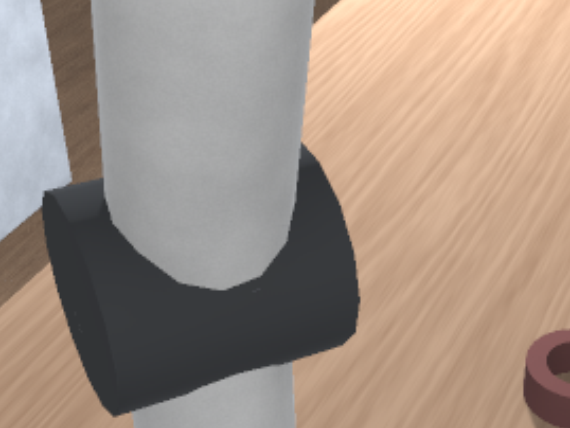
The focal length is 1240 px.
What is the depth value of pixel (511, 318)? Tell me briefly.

Close to 61.3 centimeters.

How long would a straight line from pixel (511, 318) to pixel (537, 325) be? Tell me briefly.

approx 1.3 centimeters

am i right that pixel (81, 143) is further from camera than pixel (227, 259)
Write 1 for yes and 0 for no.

1

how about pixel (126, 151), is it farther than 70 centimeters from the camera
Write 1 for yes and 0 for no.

0

